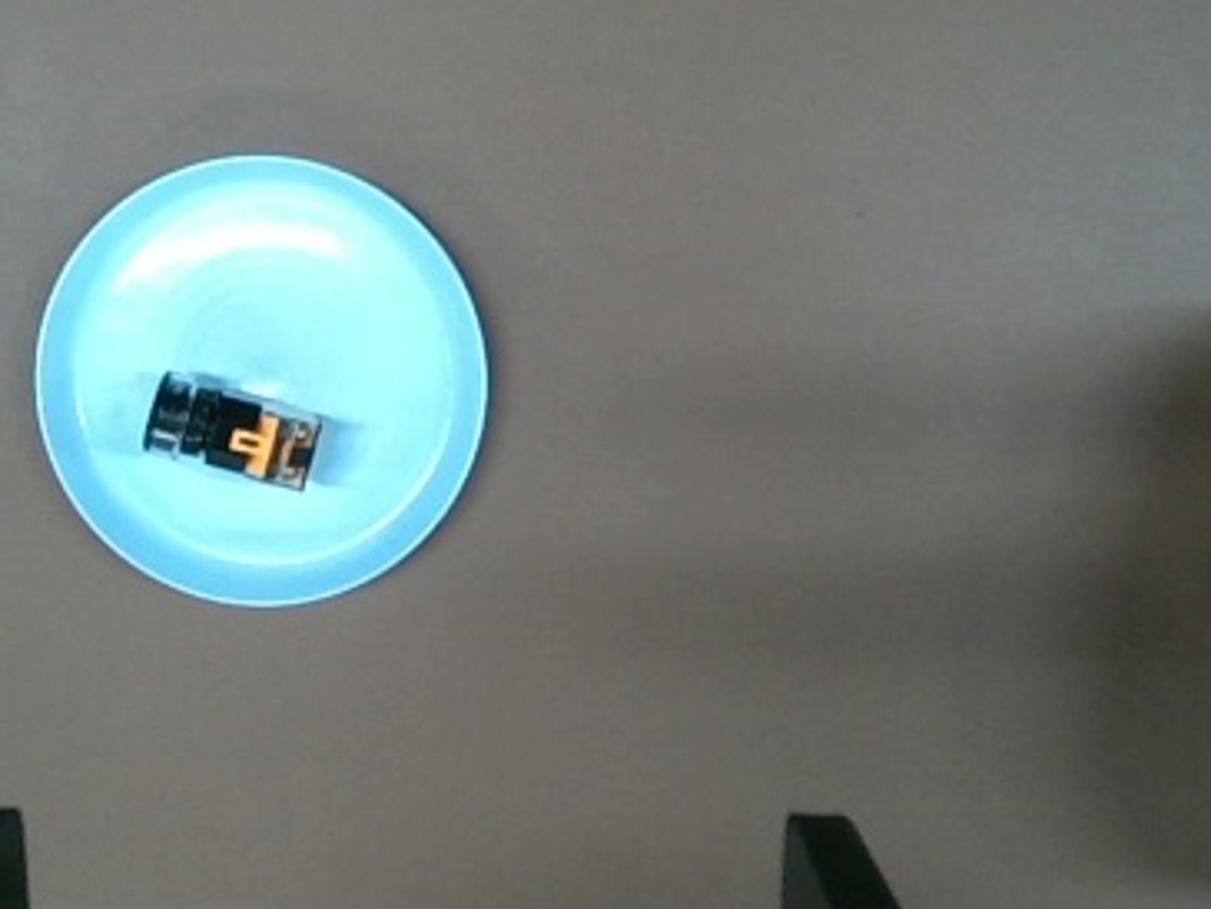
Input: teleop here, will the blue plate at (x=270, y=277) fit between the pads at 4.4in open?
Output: no
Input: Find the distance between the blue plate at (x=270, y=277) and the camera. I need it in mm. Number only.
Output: 540
